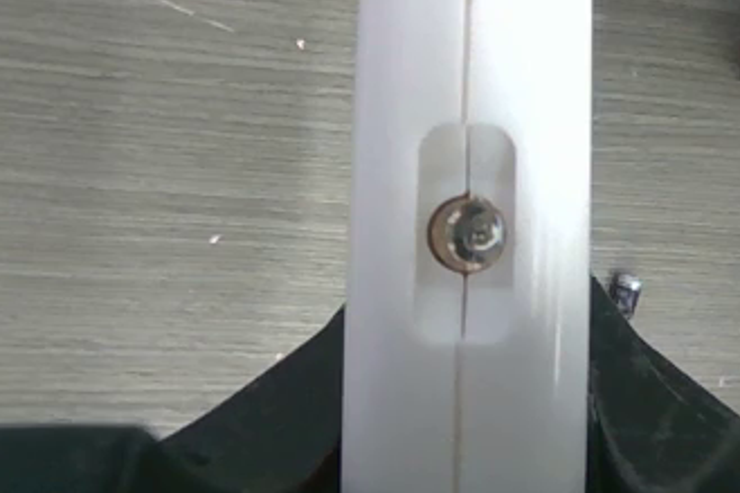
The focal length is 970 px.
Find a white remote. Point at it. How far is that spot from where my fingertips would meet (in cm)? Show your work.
Where the fingertips would meet: pixel (473, 276), depth ≈ 14.9 cm
White remote: pixel (475, 64), depth ≈ 8.0 cm
Ahead = object depth − fingertip depth = 8.0 − 14.9 = -6.9 cm
Right of the fingertips ≈ 0.2 cm
Down from the fingertips ≈ -2.6 cm
Total distance = √(ahead² + right² + down²) = √((-6.9)² + 0.2² + (-2.6)²) = 7.4 cm
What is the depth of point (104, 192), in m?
0.32
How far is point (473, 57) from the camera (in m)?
0.08
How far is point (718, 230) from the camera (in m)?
0.39
